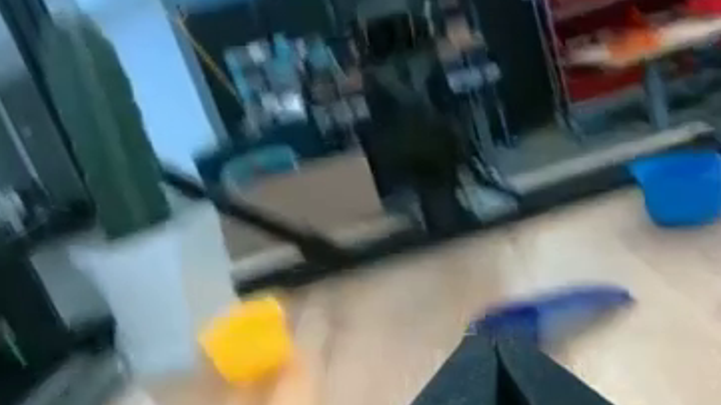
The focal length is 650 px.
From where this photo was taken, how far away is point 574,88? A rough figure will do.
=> 401 cm
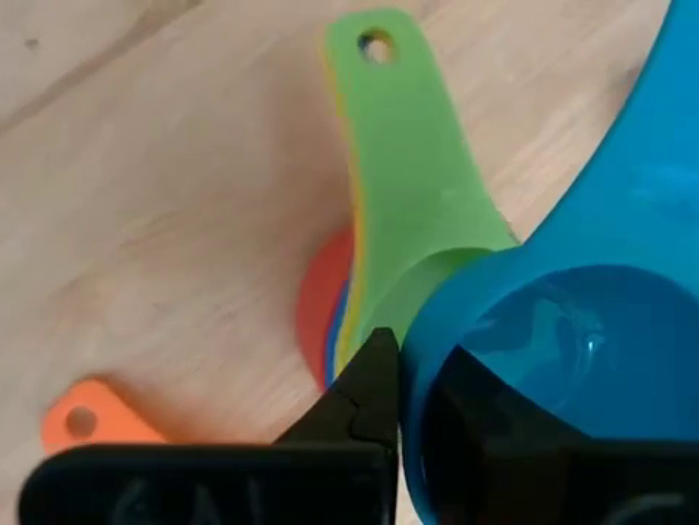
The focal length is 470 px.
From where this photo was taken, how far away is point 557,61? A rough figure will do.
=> 21 cm
